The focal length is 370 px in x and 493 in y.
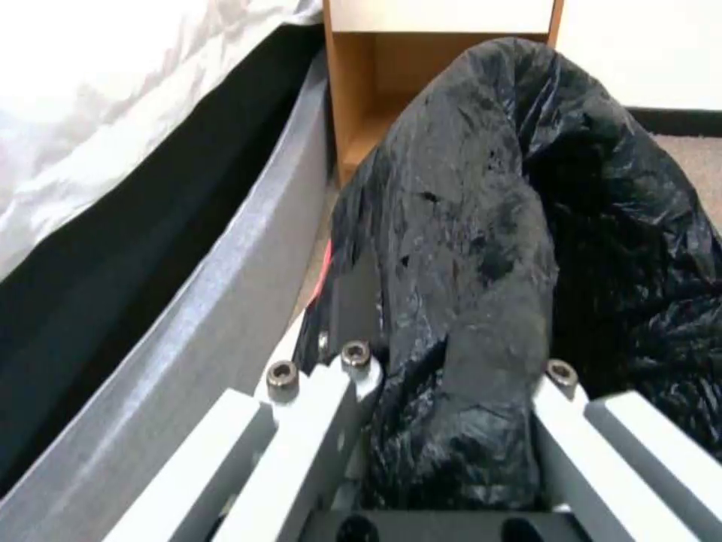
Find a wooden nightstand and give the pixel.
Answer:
[376, 82]

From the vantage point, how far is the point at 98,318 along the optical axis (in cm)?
35.5

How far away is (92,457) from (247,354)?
214 millimetres

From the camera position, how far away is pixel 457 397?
0.084 m

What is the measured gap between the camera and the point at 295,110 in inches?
27.75

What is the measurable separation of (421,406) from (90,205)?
36.0cm

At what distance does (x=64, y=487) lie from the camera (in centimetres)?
32.1

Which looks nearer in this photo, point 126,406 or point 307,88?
point 126,406

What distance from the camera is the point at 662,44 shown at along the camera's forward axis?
81.1 centimetres

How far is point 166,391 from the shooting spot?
396mm

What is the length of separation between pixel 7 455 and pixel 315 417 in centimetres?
37.0

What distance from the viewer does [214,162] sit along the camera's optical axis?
48.6 cm

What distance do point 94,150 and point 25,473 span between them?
0.725 feet

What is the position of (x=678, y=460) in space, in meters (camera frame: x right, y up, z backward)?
(0.064, -0.029, -0.073)

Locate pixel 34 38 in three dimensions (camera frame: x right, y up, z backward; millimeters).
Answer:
(-218, 116, -242)

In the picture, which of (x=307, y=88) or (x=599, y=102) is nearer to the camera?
(x=599, y=102)

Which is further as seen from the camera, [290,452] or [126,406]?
[126,406]

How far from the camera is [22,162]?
25.0 centimetres
